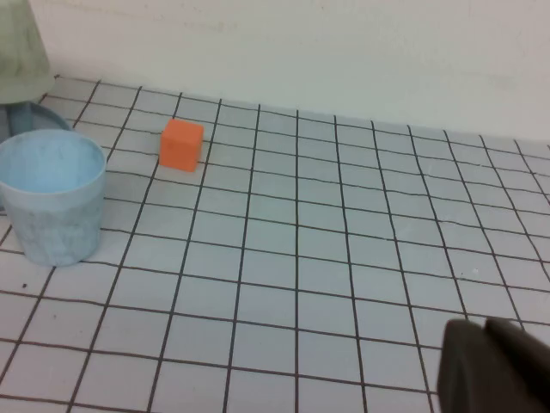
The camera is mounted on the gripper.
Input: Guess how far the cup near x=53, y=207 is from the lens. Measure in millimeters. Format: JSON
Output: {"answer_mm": 316}
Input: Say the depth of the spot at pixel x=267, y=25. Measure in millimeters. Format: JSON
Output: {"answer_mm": 489}
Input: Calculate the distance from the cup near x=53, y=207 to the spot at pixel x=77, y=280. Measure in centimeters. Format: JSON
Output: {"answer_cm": 6}
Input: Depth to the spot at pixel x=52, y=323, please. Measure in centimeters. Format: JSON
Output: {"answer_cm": 32}
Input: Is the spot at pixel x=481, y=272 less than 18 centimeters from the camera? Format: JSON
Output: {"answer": false}
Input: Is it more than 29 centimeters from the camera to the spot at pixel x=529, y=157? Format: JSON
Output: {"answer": true}
